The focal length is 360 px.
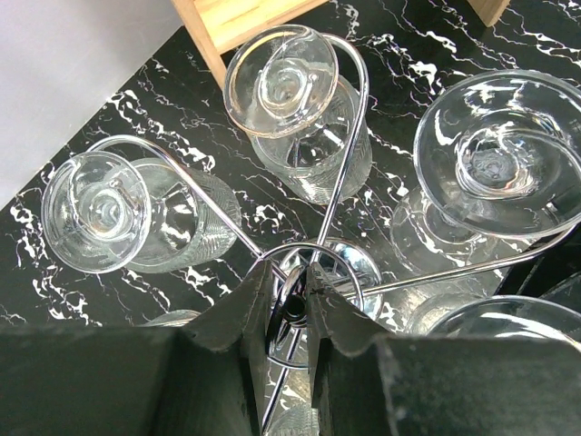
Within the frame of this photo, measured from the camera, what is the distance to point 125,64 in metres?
0.550

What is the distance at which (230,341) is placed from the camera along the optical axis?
0.212 ft

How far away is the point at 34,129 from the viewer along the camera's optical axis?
50.8 centimetres

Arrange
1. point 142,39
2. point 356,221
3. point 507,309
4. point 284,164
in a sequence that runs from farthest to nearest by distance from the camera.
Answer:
point 142,39 > point 356,221 > point 284,164 > point 507,309

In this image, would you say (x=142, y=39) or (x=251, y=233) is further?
(x=142, y=39)

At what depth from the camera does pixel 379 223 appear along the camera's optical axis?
48.4cm

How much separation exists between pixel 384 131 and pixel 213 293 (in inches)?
13.14

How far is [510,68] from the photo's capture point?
49.9 cm

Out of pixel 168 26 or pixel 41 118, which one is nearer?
pixel 41 118

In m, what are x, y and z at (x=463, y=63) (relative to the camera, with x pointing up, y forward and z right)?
(0.230, 0.511, 0.250)

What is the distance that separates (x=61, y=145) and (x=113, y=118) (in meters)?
0.095

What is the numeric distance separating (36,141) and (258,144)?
19.83 inches

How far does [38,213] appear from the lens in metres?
0.547

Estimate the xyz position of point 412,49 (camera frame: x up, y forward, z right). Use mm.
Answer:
(256, 524, 180)

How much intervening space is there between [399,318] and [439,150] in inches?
13.93

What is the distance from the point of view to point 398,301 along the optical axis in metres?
0.462

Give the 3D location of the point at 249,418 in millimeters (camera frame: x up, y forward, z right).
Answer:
(-45, 81, -10)

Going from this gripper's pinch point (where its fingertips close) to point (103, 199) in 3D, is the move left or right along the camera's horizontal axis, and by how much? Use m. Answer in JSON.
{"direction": "left", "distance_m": 0.093}

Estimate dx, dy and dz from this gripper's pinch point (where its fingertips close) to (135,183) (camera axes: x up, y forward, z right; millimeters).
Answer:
(38, 29, -77)

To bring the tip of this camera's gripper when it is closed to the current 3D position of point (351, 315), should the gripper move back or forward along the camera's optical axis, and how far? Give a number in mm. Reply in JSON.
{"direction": "back", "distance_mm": 63}

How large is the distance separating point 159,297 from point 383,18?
0.534 m

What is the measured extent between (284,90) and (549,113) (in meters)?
0.114

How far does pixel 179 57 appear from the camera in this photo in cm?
56.8

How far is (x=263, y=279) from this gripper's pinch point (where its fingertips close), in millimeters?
33

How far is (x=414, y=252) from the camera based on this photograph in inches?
18.55

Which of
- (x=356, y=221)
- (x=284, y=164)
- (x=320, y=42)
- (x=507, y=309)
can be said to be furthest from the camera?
(x=356, y=221)
